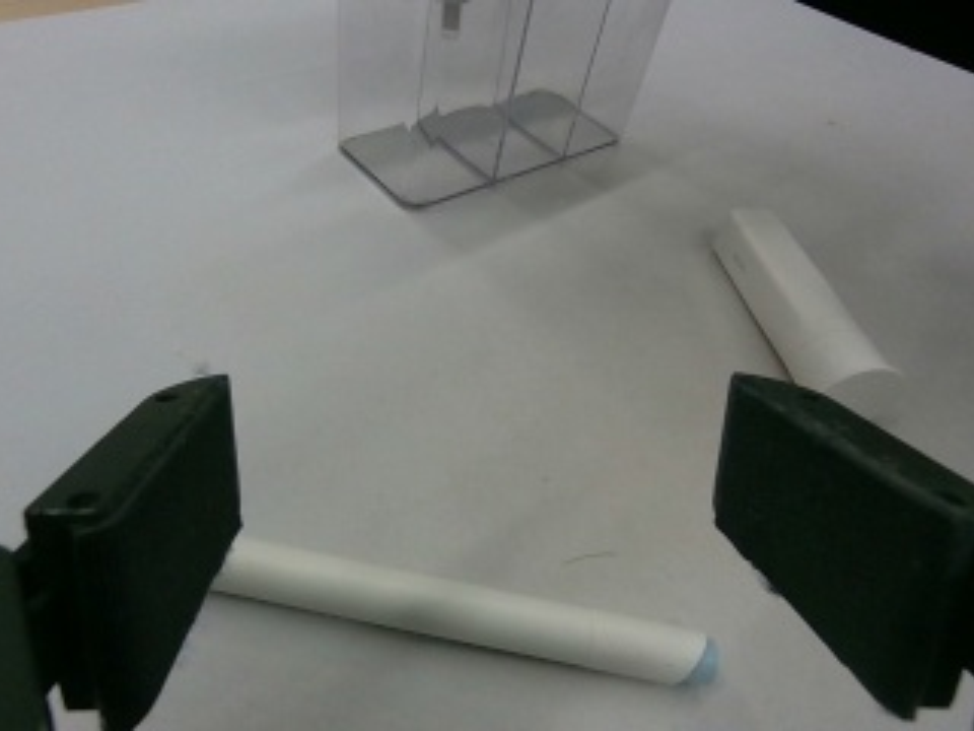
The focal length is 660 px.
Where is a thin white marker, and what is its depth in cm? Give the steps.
Pixel: (467, 619)
Edge pixels: (459, 641), (470, 587)
Apparent span = √((470 - 459)² + (641 - 587)²) = 55 px
Physical span ≈ 1.2 cm
Depth = focal length · physical span / apparent span = 660 · 1.2 / 55 = 14.4 cm
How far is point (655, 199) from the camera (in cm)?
28.8
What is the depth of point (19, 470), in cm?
16.9
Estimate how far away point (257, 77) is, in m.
0.33
